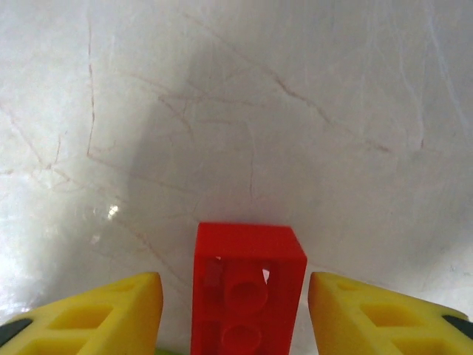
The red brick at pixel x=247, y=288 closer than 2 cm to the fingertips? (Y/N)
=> Y
